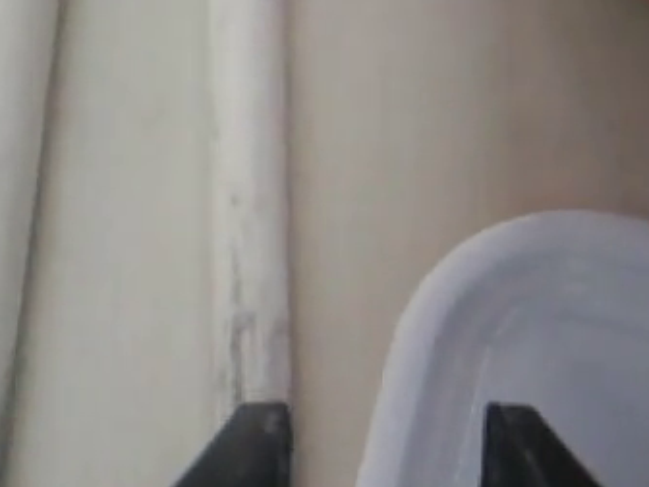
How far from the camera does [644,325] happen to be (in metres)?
0.155

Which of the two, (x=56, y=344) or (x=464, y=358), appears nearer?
(x=464, y=358)

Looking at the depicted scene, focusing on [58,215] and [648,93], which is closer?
[648,93]

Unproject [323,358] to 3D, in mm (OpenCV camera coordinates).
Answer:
(0, 20, 167)

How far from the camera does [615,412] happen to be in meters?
0.156

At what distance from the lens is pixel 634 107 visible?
0.157 meters

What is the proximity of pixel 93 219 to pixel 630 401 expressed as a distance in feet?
0.327

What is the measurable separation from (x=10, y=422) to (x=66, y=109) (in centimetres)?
5.8

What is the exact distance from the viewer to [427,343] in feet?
0.527

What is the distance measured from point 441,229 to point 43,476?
3.34 inches

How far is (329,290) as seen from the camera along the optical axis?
16.7 cm

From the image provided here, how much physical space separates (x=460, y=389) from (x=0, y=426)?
0.084 m

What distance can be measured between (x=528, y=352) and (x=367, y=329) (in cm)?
2.8

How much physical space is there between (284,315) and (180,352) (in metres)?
0.020

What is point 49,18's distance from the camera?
0.178 metres

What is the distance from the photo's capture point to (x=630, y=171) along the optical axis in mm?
157

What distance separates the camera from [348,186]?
0.167m

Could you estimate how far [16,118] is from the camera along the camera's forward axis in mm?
178

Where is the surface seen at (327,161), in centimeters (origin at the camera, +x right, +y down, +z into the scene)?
(0.1, -1.5, 16.8)

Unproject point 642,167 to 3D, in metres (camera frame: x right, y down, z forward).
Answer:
(0.053, -0.013, 0.157)
